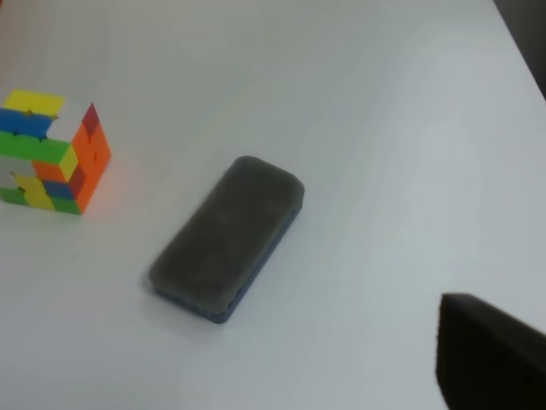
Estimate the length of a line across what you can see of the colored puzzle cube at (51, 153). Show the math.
Actual span ≈ 7.3 cm
Opposite edges: (42, 207), (61, 96)
Span in the image = √((61 - 42)² + (207 - 96)²) = 113 px
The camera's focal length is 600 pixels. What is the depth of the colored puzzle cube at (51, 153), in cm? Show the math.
Distance from the camera = focal length · actual span / span in the image = 600 · 7.3 / 113 = 38.8 cm
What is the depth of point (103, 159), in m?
0.413
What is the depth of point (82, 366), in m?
0.348
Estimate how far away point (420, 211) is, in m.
0.430
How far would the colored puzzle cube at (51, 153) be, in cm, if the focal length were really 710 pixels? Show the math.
Distance from the camera = focal length · actual span / span in the image = 710 · 7.3 / 113 = 45.9 cm
